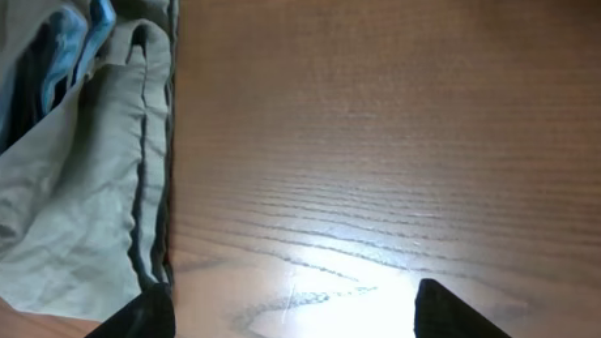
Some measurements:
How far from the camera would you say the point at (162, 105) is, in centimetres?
29.7 cm

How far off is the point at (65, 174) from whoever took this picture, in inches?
12.7 in

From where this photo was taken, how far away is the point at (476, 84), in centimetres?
23.0 cm

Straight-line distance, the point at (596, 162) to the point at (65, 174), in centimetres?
34.9 cm

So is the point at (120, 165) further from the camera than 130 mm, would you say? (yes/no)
yes

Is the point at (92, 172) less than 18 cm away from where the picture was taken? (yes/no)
no

